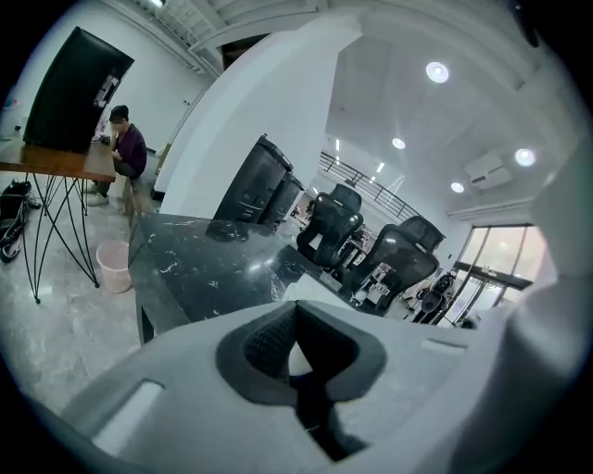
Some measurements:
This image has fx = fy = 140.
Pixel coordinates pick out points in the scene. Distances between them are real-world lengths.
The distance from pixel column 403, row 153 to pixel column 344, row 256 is 5.80 m.
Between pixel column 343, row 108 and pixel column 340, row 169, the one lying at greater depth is pixel column 340, row 169.
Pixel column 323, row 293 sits 0.42 m from the camera.
